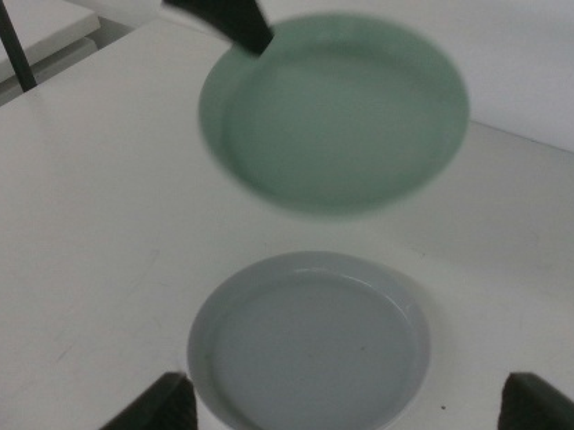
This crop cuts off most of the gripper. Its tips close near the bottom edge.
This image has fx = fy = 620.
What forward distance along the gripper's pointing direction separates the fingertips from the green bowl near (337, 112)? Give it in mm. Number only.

333

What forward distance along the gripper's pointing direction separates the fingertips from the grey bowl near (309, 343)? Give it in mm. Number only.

334

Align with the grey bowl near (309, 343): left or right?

left

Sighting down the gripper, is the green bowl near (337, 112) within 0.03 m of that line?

yes

